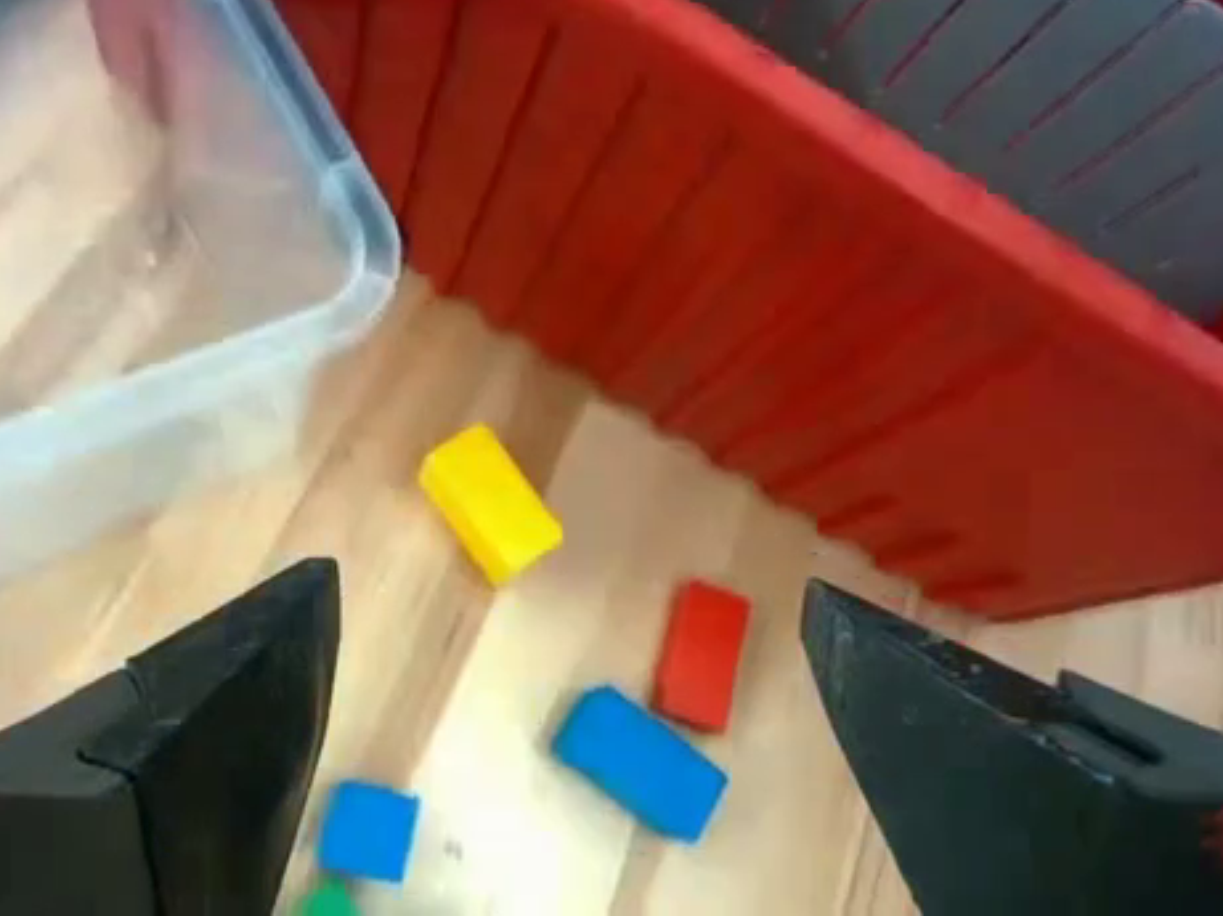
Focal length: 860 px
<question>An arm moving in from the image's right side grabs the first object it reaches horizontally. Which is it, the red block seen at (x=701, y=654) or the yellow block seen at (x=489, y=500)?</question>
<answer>the red block</answer>
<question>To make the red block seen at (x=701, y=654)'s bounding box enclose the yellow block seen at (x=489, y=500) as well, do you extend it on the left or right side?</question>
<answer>left</answer>
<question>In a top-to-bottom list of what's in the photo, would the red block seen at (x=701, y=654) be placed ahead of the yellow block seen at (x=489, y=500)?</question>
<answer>no</answer>
